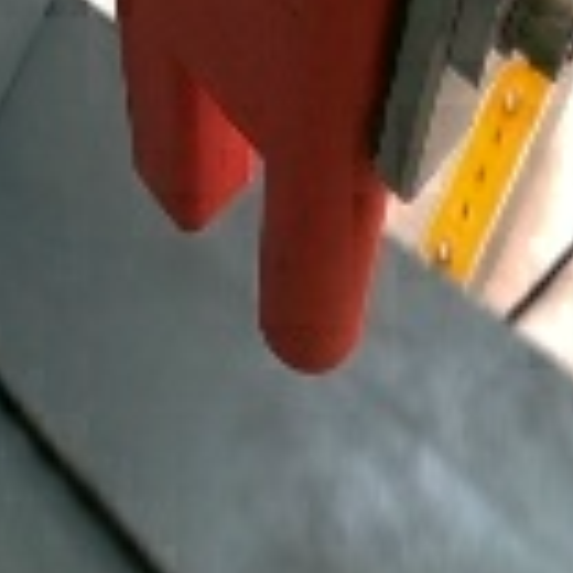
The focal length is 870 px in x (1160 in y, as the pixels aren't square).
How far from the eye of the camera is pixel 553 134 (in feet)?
1.871

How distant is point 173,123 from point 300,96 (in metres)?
0.049

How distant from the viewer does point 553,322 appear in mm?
558

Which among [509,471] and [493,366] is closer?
[509,471]

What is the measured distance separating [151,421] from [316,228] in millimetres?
295

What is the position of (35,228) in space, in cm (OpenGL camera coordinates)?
(-14.2, 2.5, -48.0)

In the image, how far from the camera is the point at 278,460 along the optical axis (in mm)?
418

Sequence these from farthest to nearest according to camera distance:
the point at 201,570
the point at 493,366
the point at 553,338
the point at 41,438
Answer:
the point at 553,338
the point at 493,366
the point at 41,438
the point at 201,570

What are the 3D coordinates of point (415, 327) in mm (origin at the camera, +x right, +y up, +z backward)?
(66, -15, -464)

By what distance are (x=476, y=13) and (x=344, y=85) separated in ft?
0.074

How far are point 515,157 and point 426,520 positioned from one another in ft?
0.661

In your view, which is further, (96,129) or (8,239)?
(96,129)

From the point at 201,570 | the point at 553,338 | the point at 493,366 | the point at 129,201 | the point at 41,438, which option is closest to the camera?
the point at 201,570

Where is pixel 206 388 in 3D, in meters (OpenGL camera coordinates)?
(-0.040, -0.037, -0.435)

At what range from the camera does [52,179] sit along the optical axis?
1.638 feet

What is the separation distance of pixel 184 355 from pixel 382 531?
0.382 ft

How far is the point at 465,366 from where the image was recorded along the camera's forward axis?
0.454m

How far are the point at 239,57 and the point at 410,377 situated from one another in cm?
33.2

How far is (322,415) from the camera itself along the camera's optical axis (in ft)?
1.419

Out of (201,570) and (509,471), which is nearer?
(201,570)

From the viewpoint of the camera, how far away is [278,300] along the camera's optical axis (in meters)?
0.162

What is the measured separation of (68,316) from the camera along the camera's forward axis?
1.480 feet

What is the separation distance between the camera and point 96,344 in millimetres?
444
